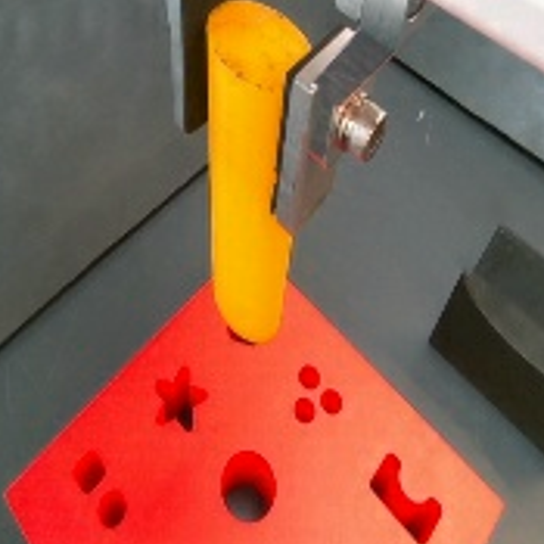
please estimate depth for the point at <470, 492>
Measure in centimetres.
33.3 centimetres

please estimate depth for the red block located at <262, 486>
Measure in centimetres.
35.4 centimetres

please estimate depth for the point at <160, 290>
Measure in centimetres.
43.9 centimetres

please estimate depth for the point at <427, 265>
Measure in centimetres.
48.1 centimetres

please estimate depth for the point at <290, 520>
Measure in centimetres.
31.3 centimetres

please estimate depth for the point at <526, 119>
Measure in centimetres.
55.0 centimetres

